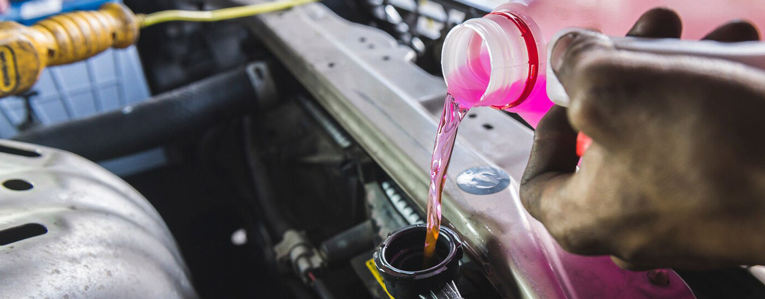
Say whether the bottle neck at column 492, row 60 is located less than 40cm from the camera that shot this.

Yes

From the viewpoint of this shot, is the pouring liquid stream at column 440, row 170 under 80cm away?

Yes

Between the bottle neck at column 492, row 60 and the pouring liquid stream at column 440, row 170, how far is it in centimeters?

7.4cm

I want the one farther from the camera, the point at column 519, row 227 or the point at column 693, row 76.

The point at column 519, row 227

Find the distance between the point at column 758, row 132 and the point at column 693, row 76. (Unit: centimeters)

2.9cm

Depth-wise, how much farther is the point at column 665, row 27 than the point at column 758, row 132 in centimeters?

7.6cm

